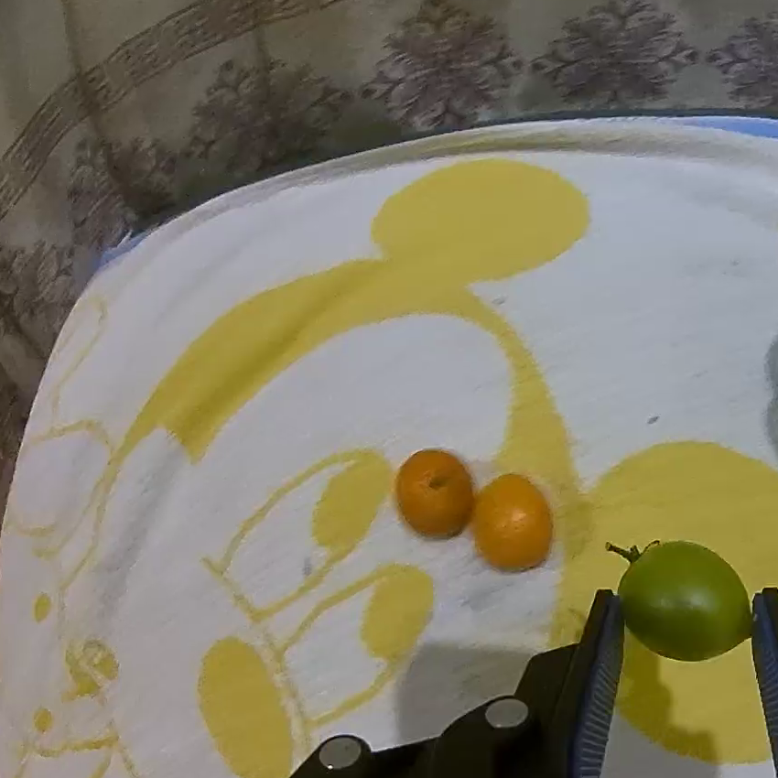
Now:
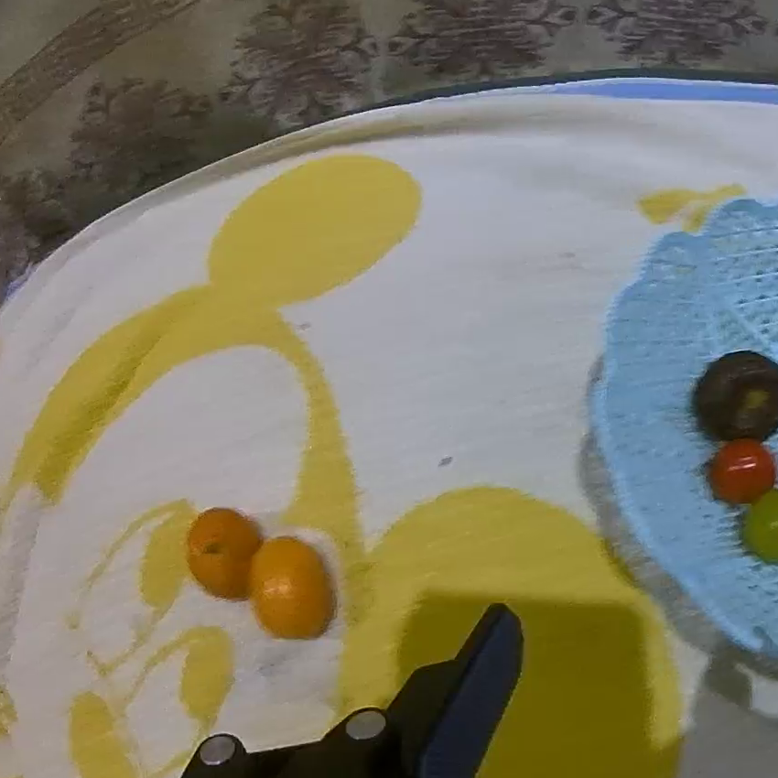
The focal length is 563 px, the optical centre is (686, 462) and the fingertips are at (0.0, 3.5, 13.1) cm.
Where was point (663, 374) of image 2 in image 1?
out of view
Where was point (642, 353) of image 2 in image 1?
out of view
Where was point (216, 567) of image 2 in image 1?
[437, 501]
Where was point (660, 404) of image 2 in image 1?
out of view
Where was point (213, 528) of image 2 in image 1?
[436, 464]
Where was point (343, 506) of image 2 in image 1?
[557, 454]
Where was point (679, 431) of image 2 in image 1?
out of view
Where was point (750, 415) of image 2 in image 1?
out of view
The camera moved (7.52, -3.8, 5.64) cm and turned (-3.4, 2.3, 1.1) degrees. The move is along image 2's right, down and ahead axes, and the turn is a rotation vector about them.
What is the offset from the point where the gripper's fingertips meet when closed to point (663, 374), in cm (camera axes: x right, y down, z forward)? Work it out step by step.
In image 1: out of view, so can't triangulate
Depth by eye: about 22.6 cm
Right of the camera = (x - centre x) * depth / focal length = (663 - 686) * 22.6 / 563 = -0.9 cm
Down from the camera = (y - centre y) * depth / focal length = (374 - 462) * 22.6 / 563 = -3.5 cm
Offset = (right, down, depth) - fingertips = (-0.9, -3.5, 22.6) - (0.0, 3.5, 13.1) = (-0.9, -7.0, 9.5) cm
Would closing now pinch that exact spot? no
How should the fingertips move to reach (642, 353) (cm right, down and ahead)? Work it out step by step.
In image 1: out of view, so can't triangulate
Depth by eye: about 21.4 cm
Right of the camera = (x - centre x) * depth / focal length = (642 - 686) * 21.4 / 563 = -1.7 cm
Down from the camera = (y - centre y) * depth / focal length = (353 - 462) * 21.4 / 563 = -4.1 cm
Offset = (right, down, depth) - fingertips = (-1.7, -4.1, 21.4) - (0.0, 3.5, 13.1) = (-1.7, -7.6, 8.3) cm
Would closing now pinch that exact spot? no
